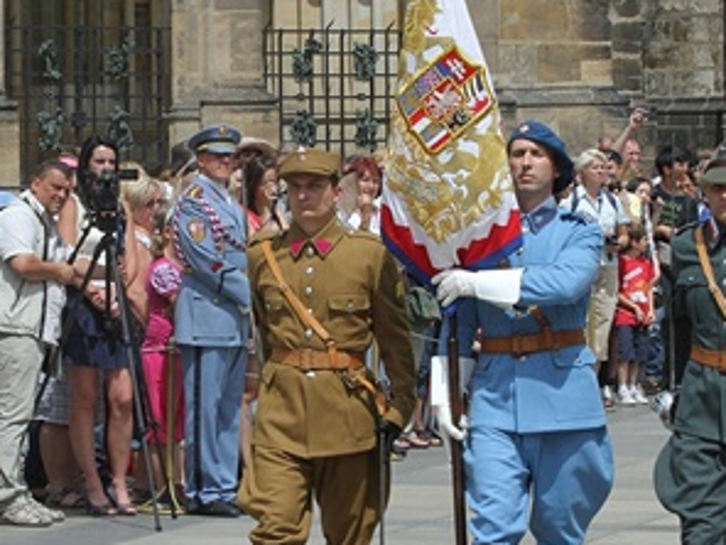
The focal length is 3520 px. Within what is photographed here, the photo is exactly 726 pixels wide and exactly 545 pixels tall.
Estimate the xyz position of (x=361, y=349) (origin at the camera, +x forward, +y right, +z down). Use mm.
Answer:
(11944, -4, 262)

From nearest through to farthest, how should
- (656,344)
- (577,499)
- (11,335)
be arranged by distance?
1. (577,499)
2. (11,335)
3. (656,344)

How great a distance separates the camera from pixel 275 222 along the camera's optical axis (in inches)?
728

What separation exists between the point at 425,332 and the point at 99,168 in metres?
5.07

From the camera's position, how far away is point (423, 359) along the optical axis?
21259mm

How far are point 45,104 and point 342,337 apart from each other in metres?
15.2

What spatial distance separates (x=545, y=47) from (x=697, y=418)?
18.3 meters

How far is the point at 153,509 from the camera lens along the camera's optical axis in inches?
680

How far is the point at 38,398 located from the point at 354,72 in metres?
10.5

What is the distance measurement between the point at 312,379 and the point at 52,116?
562 inches

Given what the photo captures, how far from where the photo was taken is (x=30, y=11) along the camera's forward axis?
27.9m

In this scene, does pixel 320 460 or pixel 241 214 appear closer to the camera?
pixel 320 460

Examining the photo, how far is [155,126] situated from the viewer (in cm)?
2731

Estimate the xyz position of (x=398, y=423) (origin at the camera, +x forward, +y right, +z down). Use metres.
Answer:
(11.83, 0.12, 0.51)

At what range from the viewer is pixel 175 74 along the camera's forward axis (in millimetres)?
26525

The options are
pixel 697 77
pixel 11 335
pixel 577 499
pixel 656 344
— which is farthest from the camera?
pixel 697 77

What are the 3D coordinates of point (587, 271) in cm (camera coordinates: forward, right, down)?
(1160, 74, 0)

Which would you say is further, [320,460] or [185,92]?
[185,92]

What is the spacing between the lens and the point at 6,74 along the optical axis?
26.6m

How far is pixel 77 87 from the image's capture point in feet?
87.1

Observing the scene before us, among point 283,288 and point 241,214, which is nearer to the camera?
point 283,288

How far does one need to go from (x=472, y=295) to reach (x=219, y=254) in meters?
6.03

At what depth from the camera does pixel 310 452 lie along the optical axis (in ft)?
38.7
